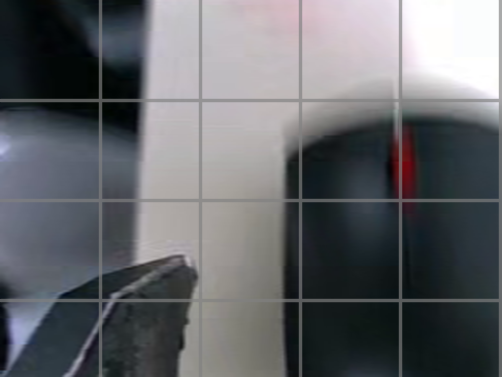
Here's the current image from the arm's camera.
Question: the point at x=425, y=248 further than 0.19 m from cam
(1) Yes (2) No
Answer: (2)

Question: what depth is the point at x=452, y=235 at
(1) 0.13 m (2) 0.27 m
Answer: (1)

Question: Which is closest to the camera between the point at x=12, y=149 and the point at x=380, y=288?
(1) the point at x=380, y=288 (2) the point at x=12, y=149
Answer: (1)

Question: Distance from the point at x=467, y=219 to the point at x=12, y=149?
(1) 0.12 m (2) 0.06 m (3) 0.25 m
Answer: (3)

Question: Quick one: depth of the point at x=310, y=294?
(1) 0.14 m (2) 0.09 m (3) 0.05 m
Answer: (1)

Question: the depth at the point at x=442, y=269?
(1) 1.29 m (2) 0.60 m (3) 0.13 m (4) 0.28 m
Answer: (3)

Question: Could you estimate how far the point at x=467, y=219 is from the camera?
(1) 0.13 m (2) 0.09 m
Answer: (1)

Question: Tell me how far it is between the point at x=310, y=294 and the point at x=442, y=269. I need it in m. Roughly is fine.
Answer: 0.03 m

